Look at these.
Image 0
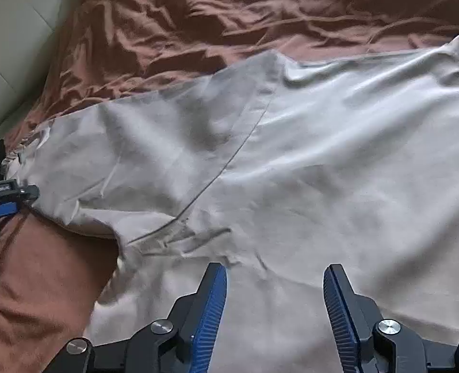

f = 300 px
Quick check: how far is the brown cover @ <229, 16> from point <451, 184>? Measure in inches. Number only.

18.4

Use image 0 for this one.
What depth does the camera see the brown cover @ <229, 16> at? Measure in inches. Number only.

18.8

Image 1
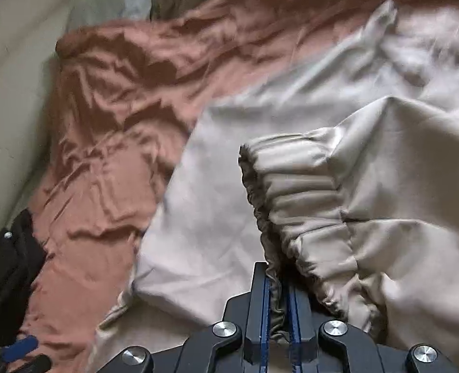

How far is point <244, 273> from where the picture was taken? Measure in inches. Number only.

9.4

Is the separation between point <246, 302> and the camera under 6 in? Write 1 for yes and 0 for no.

1

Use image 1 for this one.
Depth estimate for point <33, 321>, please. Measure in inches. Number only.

14.4

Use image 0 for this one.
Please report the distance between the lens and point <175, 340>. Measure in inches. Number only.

2.9

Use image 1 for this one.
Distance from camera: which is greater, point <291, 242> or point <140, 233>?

point <140, 233>

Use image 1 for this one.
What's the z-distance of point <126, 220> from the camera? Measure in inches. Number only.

15.3

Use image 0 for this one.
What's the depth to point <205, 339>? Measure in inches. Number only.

3.1

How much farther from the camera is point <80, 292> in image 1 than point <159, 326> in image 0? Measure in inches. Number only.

10.7

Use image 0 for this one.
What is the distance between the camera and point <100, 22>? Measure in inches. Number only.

21.1

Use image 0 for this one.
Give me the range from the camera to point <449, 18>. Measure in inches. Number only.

13.6

